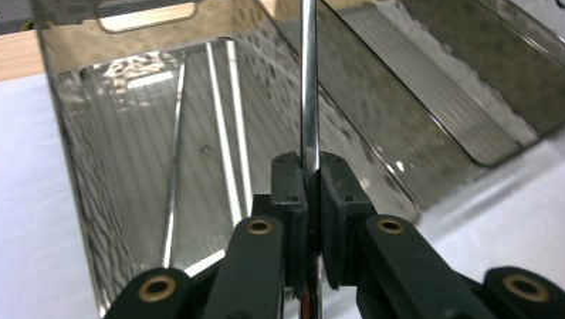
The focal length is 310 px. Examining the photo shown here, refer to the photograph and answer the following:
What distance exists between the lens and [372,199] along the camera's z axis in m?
0.195

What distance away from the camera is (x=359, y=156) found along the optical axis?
0.631 ft

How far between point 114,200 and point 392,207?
18.6 centimetres

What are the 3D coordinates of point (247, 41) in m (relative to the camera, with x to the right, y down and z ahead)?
(-0.033, -0.110, 0.287)

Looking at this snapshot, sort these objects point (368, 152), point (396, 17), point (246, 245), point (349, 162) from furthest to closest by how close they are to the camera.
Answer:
point (396, 17)
point (349, 162)
point (368, 152)
point (246, 245)

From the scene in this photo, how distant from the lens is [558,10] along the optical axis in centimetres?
38.4

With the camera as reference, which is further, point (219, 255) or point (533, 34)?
point (533, 34)

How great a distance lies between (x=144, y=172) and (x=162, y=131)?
4.0 cm

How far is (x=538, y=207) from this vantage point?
26.7cm

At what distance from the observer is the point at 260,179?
9.54 inches

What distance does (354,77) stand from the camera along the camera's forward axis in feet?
0.835

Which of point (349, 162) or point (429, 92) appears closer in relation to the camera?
point (349, 162)

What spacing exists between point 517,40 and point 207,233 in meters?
0.309

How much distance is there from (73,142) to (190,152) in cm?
9.0

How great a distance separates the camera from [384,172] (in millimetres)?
177

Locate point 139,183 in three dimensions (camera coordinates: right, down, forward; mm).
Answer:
(-106, 18, 227)

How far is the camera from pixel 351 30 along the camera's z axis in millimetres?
237

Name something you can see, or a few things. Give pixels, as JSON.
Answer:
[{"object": "thin metal chopstick", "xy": [307, 71]}]
